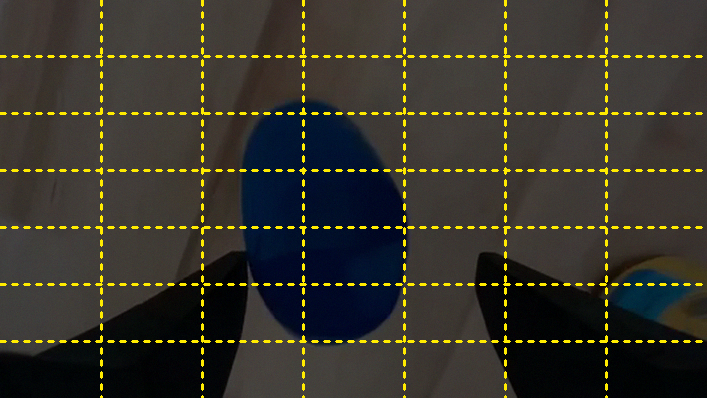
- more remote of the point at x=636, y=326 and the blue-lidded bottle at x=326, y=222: The blue-lidded bottle at x=326, y=222
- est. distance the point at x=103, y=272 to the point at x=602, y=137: 23.7 cm
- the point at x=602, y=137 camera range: 20.9 cm
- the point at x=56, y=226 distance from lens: 17.2 cm
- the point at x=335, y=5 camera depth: 17.7 cm
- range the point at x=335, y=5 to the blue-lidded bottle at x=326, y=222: 11.5 cm
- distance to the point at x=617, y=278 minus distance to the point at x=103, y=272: 3.6 cm
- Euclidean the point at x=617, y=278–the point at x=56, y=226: 26.0 cm
